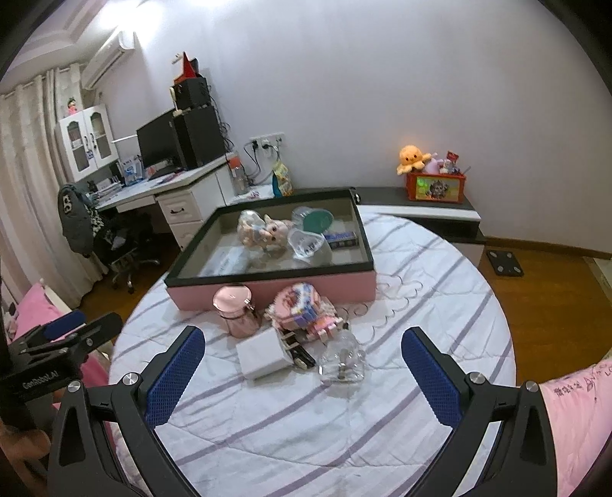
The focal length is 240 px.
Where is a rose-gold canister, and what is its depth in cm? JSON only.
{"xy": [232, 302], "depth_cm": 25.2}
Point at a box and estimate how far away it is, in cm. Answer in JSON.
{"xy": [421, 187], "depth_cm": 109.1}
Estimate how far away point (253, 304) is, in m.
0.269
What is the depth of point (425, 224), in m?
1.054
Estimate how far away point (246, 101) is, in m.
1.224
